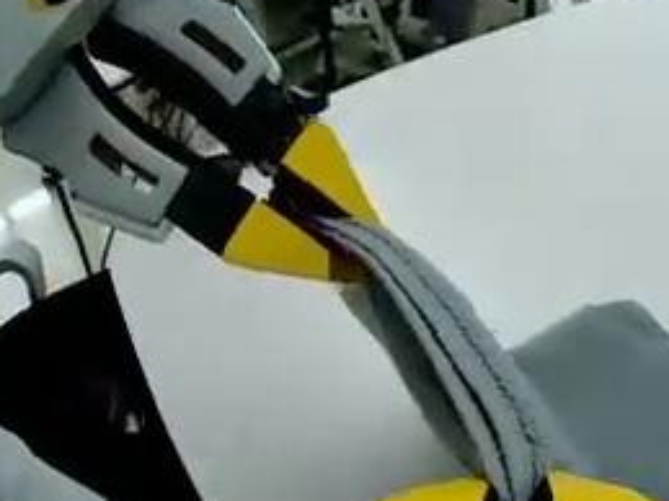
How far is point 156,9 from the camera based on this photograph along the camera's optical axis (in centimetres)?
16.8

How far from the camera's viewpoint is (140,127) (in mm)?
173

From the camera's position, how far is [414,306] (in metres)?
0.14

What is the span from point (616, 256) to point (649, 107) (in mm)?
292

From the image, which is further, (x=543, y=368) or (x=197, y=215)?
(x=543, y=368)

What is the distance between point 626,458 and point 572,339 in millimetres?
106

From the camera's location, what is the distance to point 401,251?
15.5 centimetres

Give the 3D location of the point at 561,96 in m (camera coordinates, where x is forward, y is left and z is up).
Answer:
(0.641, -0.285, 0.201)

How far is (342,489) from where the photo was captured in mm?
343

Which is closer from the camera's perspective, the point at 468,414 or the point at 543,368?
the point at 468,414

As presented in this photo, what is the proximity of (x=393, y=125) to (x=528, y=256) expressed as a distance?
0.28 meters

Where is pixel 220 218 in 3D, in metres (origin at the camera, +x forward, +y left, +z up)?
(0.173, 0.037, 0.010)

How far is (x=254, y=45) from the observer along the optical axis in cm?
17.9

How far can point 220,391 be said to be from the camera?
1.403 feet

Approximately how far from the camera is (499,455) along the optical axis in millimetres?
107

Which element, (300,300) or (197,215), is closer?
(197,215)

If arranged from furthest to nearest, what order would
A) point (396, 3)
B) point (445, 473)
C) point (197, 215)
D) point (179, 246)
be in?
1. point (396, 3)
2. point (179, 246)
3. point (445, 473)
4. point (197, 215)

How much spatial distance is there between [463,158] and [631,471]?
382 millimetres

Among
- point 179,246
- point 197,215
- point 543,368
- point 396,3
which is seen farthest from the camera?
point 396,3

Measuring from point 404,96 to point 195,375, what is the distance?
1.518ft

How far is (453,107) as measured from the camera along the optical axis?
2.189ft

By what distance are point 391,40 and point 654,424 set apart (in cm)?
248.1

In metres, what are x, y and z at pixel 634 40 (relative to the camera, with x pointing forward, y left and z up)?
(0.745, -0.469, 0.351)
